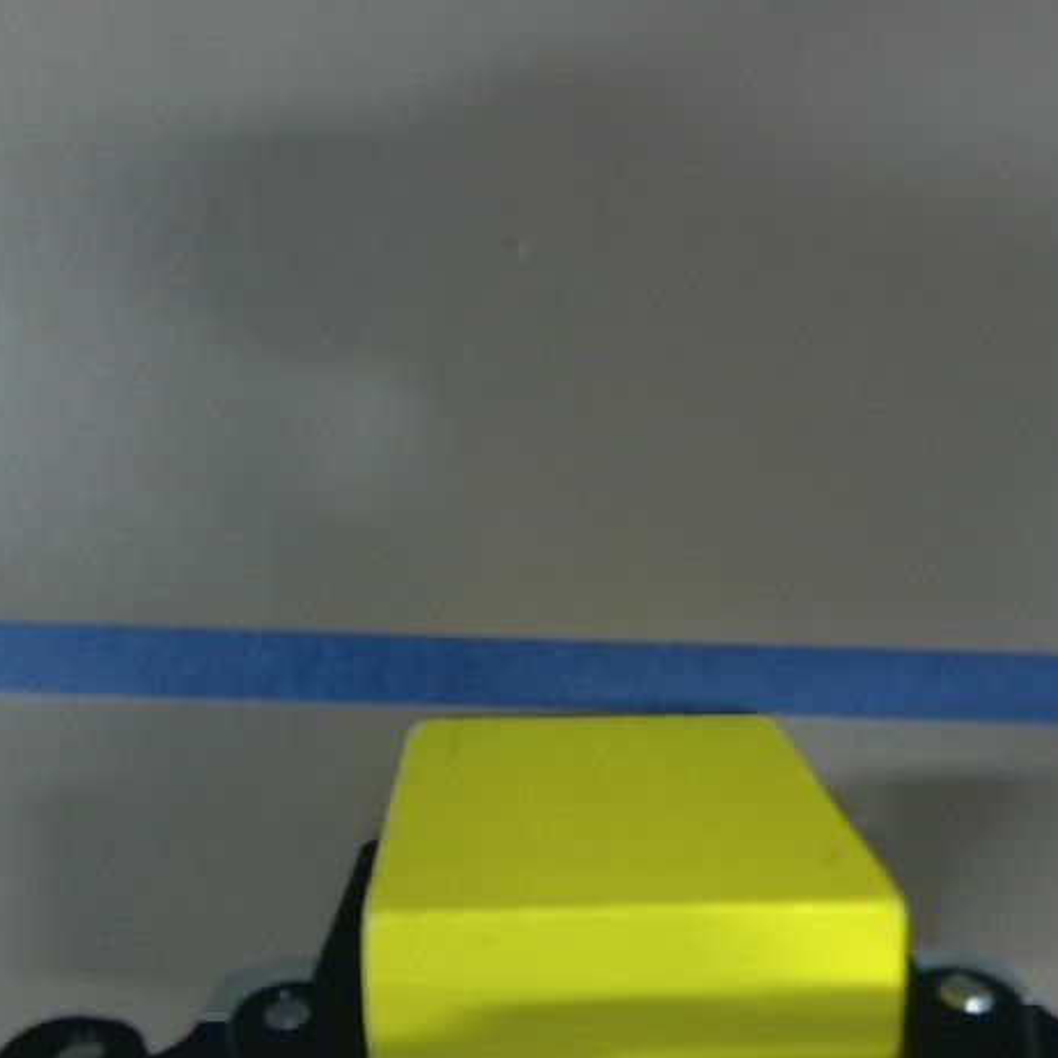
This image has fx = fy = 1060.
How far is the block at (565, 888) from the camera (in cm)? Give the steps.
True size ≈ 5.1 cm
Endpoints: (370, 888), (893, 888)
Apparent size = 893 − 370 = 523 px
Distance = focal length × true size ÷ apparent size = 1060 × 5.1 ÷ 523 = 10.3 cm
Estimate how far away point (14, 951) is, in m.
0.153
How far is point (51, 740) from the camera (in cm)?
14.8
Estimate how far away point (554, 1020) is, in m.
0.100
